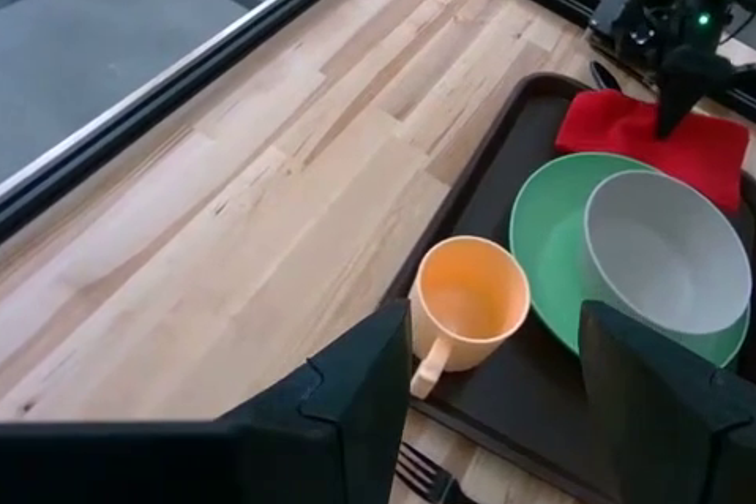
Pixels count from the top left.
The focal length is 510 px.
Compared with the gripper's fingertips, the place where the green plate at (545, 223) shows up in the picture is higher.
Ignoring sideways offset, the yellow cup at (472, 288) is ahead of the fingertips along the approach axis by 28.7 centimeters.
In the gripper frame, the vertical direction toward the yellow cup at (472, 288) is down.
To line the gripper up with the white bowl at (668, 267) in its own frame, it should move 20.1 centimeters right and 14.6 centimeters down.
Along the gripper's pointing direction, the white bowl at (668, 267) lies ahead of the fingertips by 37.3 centimeters.
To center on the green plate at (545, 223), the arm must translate right.
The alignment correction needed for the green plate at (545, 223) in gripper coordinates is 7.9 centimeters right and 10.8 centimeters down.
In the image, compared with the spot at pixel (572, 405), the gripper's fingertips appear higher.
